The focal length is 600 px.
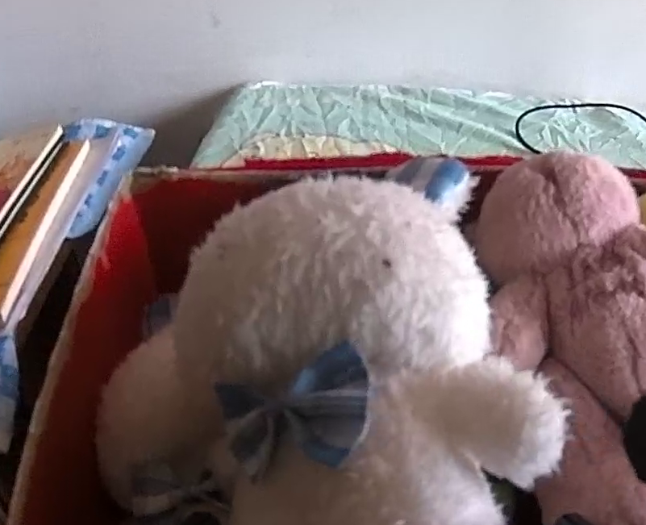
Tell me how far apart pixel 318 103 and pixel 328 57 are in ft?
0.23

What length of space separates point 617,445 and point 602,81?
1.901 ft

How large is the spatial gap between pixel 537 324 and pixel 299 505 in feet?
0.33

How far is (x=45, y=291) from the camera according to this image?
41.9 centimetres

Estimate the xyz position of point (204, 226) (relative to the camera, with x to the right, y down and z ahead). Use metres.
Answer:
(-0.052, -0.017, 0.261)

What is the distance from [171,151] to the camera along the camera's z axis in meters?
0.71

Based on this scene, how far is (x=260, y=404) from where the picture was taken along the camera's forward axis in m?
0.13

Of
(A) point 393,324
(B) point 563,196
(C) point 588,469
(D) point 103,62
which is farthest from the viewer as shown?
(D) point 103,62

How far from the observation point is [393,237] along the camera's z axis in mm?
127

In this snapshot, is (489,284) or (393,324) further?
(489,284)

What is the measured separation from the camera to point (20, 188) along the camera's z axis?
1.537 ft

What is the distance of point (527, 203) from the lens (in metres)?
0.19

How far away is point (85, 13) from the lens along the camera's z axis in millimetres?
604

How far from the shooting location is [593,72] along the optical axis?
24.00 inches

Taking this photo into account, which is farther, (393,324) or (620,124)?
(620,124)

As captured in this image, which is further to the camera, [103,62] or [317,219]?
[103,62]

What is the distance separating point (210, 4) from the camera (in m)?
0.60

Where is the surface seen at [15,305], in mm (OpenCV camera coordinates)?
(-217, 21, 385)

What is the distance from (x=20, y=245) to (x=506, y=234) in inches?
14.78

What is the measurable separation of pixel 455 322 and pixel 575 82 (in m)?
0.60

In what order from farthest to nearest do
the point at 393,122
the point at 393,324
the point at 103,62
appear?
the point at 103,62, the point at 393,122, the point at 393,324

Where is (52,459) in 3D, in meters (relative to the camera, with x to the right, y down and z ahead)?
(-0.077, 0.051, 0.150)

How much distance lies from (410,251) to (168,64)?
0.60 meters
